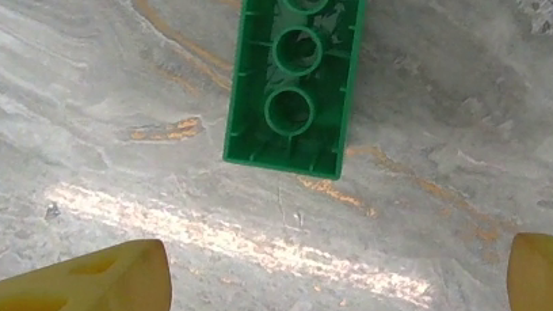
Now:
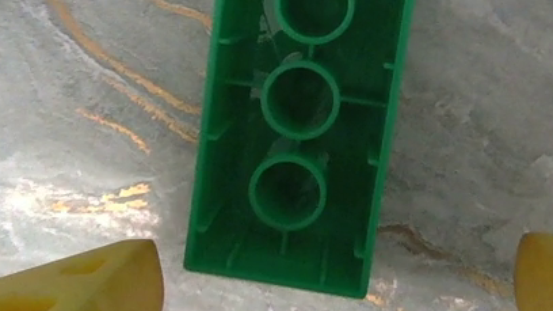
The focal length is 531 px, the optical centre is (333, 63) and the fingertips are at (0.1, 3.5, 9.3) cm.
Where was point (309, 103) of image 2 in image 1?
[303, 54]
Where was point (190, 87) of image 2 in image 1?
[226, 51]
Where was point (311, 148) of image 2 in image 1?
[305, 83]
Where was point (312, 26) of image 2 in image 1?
[304, 4]
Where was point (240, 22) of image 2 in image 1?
[260, 3]
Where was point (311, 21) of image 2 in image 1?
[304, 1]
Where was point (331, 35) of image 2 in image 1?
[316, 10]
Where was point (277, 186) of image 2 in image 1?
[283, 107]
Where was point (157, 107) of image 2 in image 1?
[204, 65]
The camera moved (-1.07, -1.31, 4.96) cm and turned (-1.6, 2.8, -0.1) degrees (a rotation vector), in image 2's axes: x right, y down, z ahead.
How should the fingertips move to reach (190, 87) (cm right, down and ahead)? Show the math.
Same point in image 1: (226, 51)
Lens distortion: small
Without the rotation = (226, 51) rotated by (1.6, -2.8, 0.1) degrees = (199, 36)
Shift in y = 36 - 87 = -51 px
Pixels from centre = 36 - 63 = -27 px
Depth = (focal length × move down - pixels from centre × move ahead) / shift = (531 × (-1.31) - (-27) × 4.96) / (-51) = (-695.61 - (-133.92)) / (-51) = -561.69 / (-51) = 11.0 cm
Right of the camera = (x - centre x) × depth / focal length = (190 - 333) × 11.0 / 531 = -3.0 cm
Down from the camera = (y - centre y) × depth / focal length = (87 - 63) × 11.0 / 531 = 0.5 cm
From the fingertips = (right, down, depth) - fingertips = (-3.0, 0.5, 11.0) - (0.1, 3.5, 9.3) = (-3.1, -3.0, 1.7) cm
Between the fingers? no
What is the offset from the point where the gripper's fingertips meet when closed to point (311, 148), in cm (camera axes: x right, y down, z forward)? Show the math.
Same point in image 1: (305, 83)
Lens distortion: small
Without the rotation = (305, 83) rotated by (1.6, -2.8, 0.1) degrees = (279, 68)
Shift in y = 68 - 148 = -80 px
Pixels from centre = 68 - 63 = 5 px
Depth = (focal length × move down - pixels from centre × move ahead) / shift = (531 × (-1.31) - 5 × 4.96) / (-80) = (-695.61 - 24.8) / (-80) = -720.41 / (-80) = 9.0 cm
Right of the camera = (x - centre x) × depth / focal length = (311 - 333) × 9.0 / 531 = -0.4 cm
Down from the camera = (y - centre y) × depth / focal length = (148 - 63) × 9.0 / 531 = 1.4 cm
From the fingertips = (right, down, depth) - fingertips = (-0.4, 1.4, 9.0) - (0.1, 3.5, 9.3) = (-0.5, -2.1, -0.3) cm
Between the fingers? no
